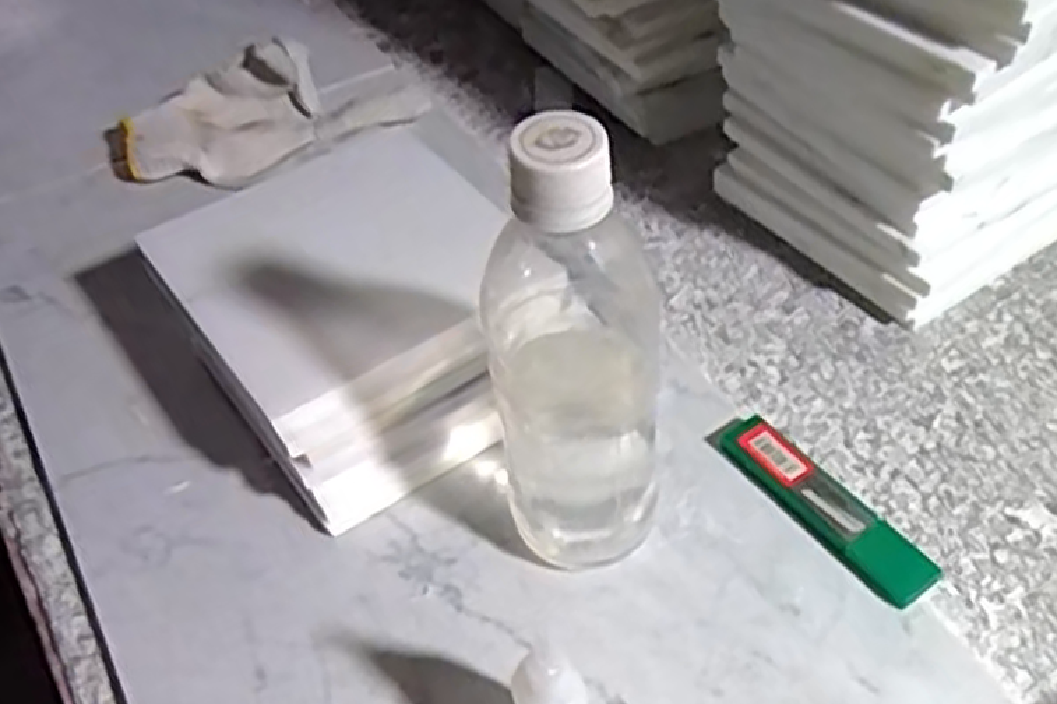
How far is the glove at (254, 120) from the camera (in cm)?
64.1
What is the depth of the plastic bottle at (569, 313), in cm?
37.6
